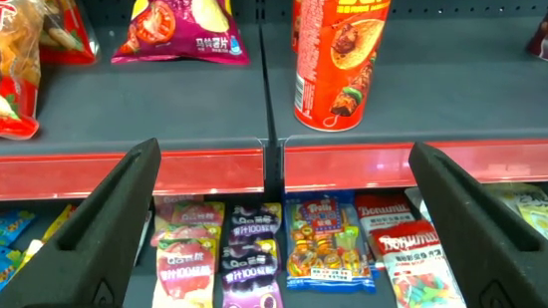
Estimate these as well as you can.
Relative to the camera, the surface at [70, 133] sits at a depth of 11.4 inches.
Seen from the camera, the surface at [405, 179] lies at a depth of 11.8 inches.
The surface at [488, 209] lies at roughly 3.6 inches from the camera.
